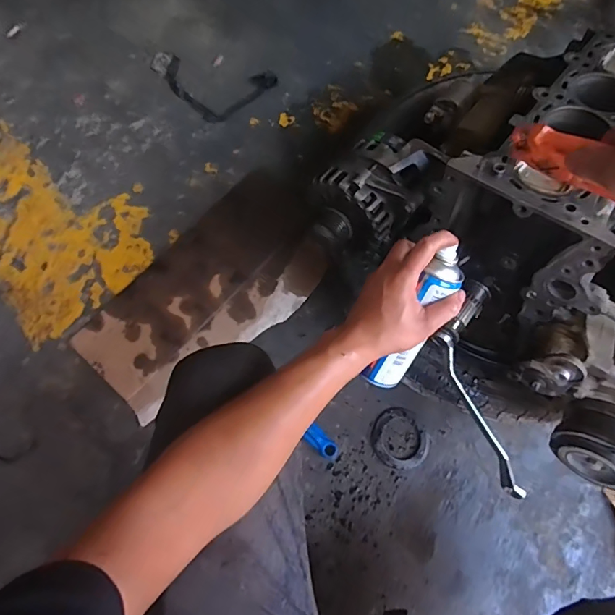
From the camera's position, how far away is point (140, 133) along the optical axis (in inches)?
37.24

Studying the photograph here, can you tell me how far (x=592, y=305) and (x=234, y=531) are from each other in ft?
1.473

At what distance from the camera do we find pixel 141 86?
3.198 feet

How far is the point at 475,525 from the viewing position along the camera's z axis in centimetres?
72.7

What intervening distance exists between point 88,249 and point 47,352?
20.8 cm

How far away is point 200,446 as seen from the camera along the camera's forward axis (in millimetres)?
369

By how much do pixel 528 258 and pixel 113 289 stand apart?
711mm

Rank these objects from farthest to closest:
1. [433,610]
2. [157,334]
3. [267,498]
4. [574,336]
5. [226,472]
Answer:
[157,334] → [433,610] → [574,336] → [267,498] → [226,472]

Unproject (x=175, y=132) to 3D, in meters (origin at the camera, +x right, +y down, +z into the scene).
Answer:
(-0.282, -0.374, 0.953)

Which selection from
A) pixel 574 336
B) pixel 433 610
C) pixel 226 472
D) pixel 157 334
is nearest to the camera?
pixel 226 472

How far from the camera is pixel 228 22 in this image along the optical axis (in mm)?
1060

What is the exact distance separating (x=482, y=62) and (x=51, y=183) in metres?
0.975

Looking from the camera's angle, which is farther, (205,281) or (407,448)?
(205,281)

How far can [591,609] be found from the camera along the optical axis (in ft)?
1.572

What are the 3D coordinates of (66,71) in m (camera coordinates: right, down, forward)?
(-0.518, -0.508, 0.961)

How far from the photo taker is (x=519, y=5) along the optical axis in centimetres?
104.3

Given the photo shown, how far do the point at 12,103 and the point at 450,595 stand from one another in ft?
4.156

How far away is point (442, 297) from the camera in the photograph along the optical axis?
1.507 ft

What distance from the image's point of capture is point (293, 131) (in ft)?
3.126

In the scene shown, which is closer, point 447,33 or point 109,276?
point 109,276

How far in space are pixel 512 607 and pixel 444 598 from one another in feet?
0.345

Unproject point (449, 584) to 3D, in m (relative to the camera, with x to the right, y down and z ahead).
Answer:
(0.225, 0.439, 0.701)

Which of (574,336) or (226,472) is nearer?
(226,472)
